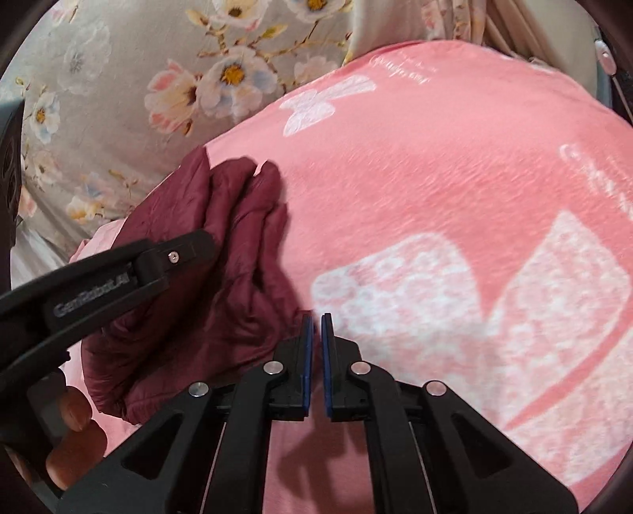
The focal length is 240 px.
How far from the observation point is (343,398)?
2.66 inches

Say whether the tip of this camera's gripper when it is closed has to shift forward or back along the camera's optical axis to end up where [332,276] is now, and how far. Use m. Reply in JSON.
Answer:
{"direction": "forward", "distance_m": 0.046}

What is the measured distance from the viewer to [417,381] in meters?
0.107

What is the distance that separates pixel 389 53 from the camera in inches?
18.73

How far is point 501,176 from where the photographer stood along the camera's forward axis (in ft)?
0.500

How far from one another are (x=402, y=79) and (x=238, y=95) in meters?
0.431

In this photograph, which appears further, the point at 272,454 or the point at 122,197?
the point at 122,197

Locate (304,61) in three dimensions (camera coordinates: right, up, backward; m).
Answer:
(-0.033, 0.533, -0.510)

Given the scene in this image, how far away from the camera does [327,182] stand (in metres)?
0.251

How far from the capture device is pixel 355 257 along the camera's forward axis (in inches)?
6.88

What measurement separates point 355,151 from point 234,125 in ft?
1.705

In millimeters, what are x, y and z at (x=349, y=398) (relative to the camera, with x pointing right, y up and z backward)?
(11, -45, -67)

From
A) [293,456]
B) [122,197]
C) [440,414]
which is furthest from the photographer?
[122,197]

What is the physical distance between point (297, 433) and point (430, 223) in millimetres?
163

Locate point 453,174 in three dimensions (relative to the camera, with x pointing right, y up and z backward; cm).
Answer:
(11.7, 7.0, -17.7)

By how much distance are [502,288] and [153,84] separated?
2.467ft

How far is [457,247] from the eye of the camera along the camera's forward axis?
0.140 metres

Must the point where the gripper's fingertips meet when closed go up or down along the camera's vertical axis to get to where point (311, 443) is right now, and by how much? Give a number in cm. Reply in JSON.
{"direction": "down", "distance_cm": 6.8}

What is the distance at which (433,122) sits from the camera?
9.50 inches

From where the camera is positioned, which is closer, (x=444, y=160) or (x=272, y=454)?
(x=272, y=454)

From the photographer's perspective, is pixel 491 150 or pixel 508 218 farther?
pixel 491 150

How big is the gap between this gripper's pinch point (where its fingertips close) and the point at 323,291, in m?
0.043

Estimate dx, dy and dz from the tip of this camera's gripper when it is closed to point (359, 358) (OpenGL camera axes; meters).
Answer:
(0.015, -0.002, 0.043)

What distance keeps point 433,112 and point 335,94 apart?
27.1cm

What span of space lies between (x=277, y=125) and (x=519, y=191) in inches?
17.96

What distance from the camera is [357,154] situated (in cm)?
26.3

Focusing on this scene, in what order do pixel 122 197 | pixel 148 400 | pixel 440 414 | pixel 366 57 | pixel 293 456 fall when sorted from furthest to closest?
pixel 122 197 > pixel 366 57 > pixel 148 400 > pixel 293 456 > pixel 440 414
